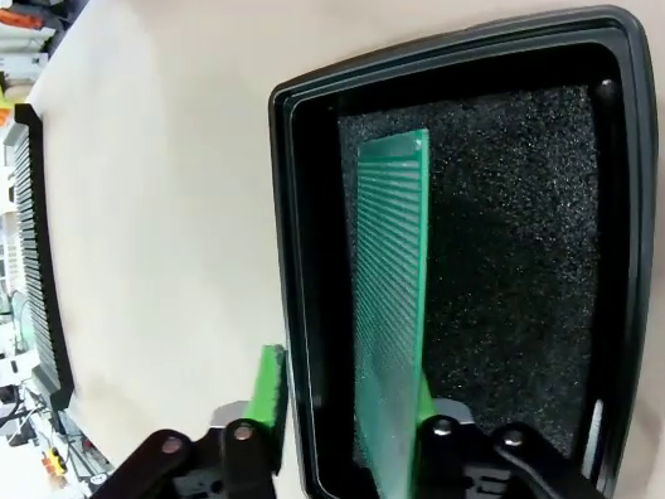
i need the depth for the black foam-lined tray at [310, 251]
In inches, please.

7.2 inches

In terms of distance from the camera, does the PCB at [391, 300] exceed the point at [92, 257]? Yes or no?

no

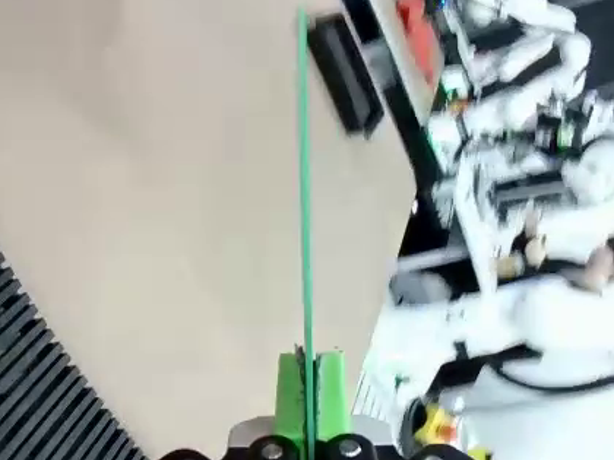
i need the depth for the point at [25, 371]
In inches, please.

9.0 inches

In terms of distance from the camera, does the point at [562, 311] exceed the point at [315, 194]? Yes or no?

yes

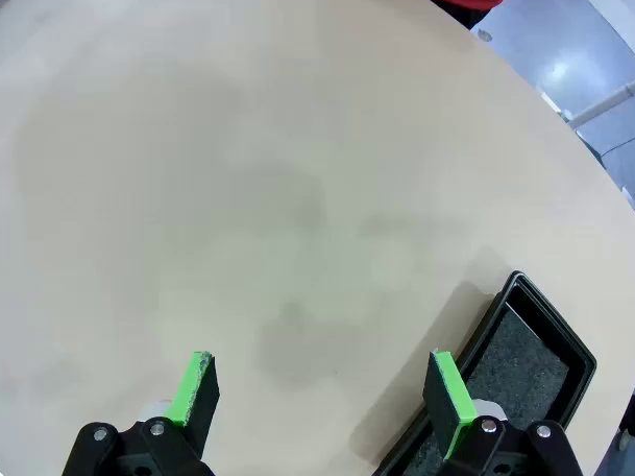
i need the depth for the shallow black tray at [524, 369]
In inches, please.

10.3 inches

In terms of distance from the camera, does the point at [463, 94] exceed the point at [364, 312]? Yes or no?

yes

